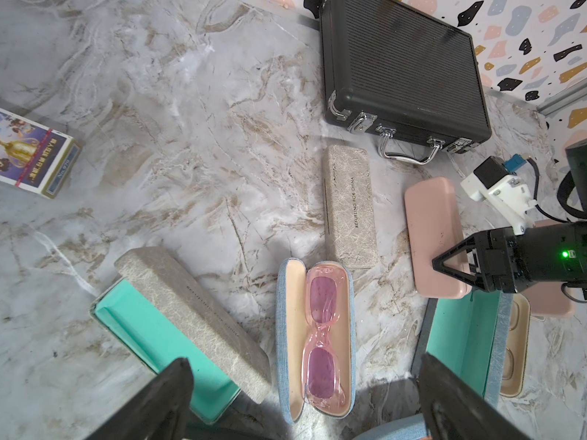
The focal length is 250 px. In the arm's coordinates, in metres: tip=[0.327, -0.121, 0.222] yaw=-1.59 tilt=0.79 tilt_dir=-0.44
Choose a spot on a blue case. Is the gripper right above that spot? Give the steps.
Blue case: at (288, 281)
Going straight down, the gripper lands at: (235, 317)
Gap right in the image ≈ 0.050 m
Gap up in the image ≈ 0.037 m
Image right, in the arm's axes = (cos(yaw), sin(yaw)) = (cos(-1.59), sin(-1.59)) = (-0.019, -1.000)
Image up, in the arm's axes = (-sin(yaw), cos(yaw)) = (1.000, -0.019)
Move = gap right * image right + gap up * image up = 0.050 * (-0.019, -1.000) + 0.037 * (1.000, -0.019) = (0.036, -0.051) m
Goal = tip + move = (0.327, -0.121) + (0.036, -0.051) = (0.363, -0.172) m
Length of the move = sqrt(0.036^2 + (-0.051)^2) = 0.062 m
Lined up (within 0.02 m)? 0.062 >= 0.02, so no
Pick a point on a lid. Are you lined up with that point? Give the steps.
Lid: at (288, 350)
Going straight down, the gripper lands at: (235, 317)
Gap right in the image ≈ 0.049 m
Gap up in the image ≈ -0.028 m
Image right, in the arm's axes = (cos(yaw), sin(yaw)) = (cos(-1.59), sin(-1.59)) = (-0.019, -1.000)
Image up, in the arm's axes = (-sin(yaw), cos(yaw)) = (1.000, -0.019)
Move = gap right * image right + gap up * image up = 0.049 * (-0.019, -1.000) + (-0.028) * (1.000, -0.019) = (-0.029, -0.048) m
Goal = tip + move = (0.327, -0.121) + (-0.029, -0.048) = (0.298, -0.169) m
Length of the move = sqrt((-0.029)^2 + (-0.048)^2) = 0.056 m
Lined up (within 0.02 m)? 0.056 >= 0.02, so no
